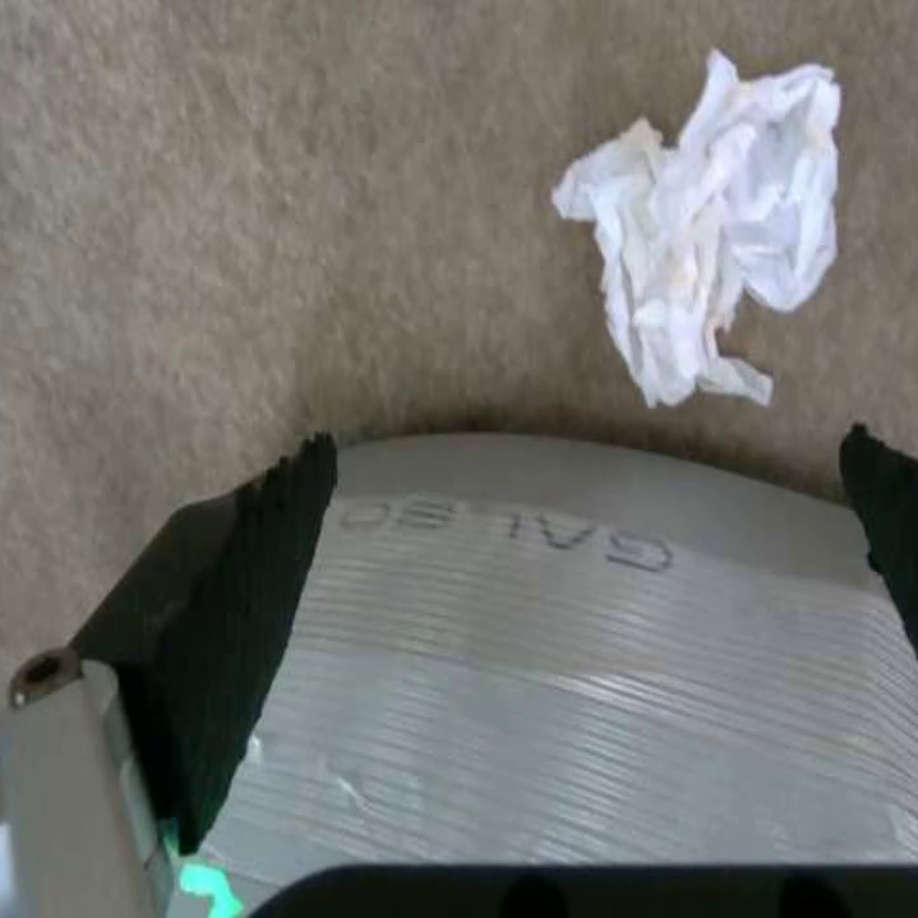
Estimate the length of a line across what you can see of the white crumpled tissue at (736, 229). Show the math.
True size ≈ 8.2 cm
Edge pixels: (594, 226), (837, 232)
Size in pixels = sqrt((837 - 594)^2 + (232 - 226)^2) = 243 px
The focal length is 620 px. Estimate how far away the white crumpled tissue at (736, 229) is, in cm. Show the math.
Distance from the camera = focal length * true size / size in pixels = 620 * 8.2 / 243 = 20.9 cm
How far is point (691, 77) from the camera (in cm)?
20.4
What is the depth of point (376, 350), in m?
0.29
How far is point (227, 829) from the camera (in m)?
0.16
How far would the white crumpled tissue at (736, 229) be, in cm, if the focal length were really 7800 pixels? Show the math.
Distance from the camera = focal length * true size / size in pixels = 7800 * 8.2 / 243 = 263.2 cm
